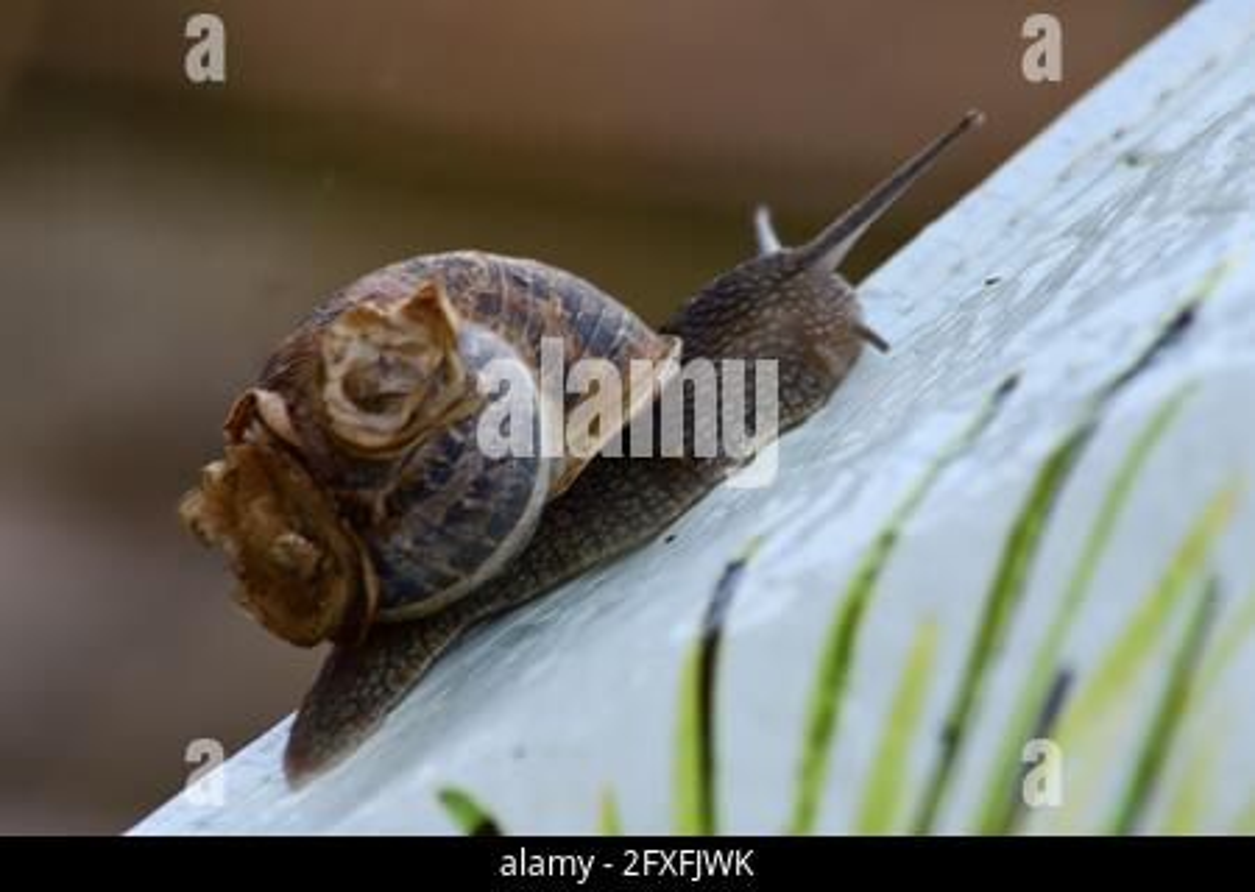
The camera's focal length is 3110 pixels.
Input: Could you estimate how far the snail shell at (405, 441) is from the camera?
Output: 19.2 cm
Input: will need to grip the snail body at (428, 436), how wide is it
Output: 2.2 cm
